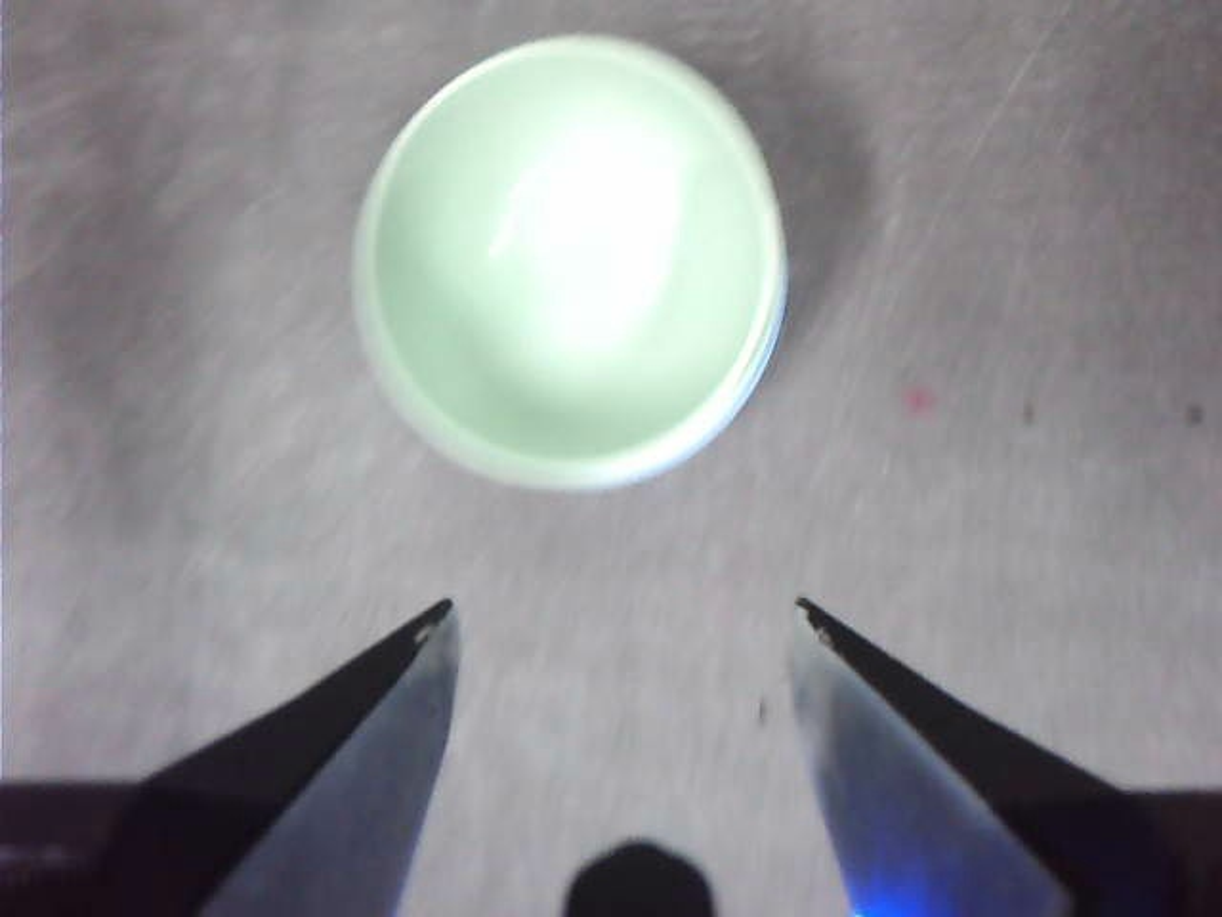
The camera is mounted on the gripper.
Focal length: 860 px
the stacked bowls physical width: 14cm
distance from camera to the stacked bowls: 33cm
